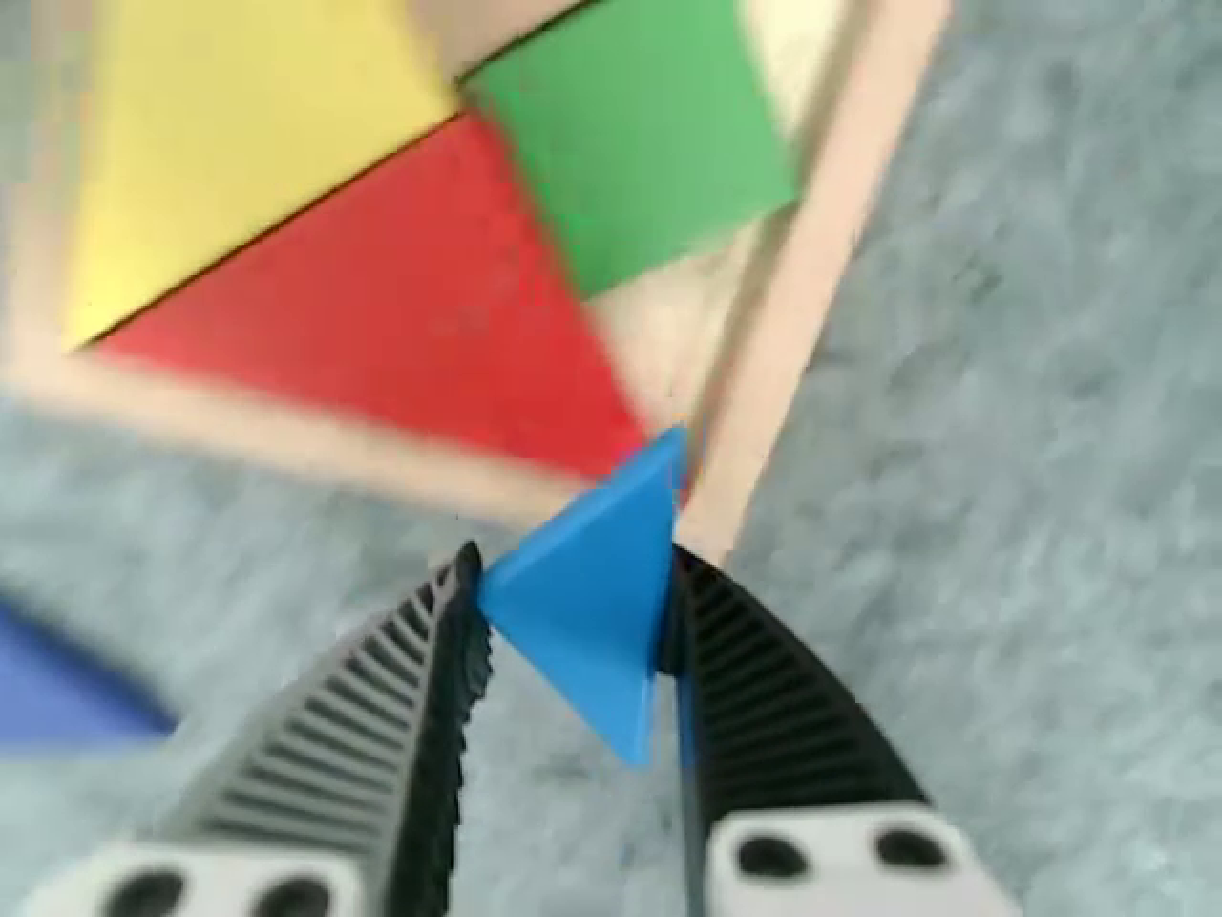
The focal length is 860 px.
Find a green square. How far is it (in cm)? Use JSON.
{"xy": [634, 113], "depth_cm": 12.3}
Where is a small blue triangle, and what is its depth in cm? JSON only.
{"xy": [579, 593], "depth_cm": 11.4}
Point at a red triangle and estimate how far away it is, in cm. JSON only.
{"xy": [409, 304], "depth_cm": 13.4}
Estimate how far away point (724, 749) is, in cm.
8.9
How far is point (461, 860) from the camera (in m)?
0.19
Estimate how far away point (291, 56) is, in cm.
12.2
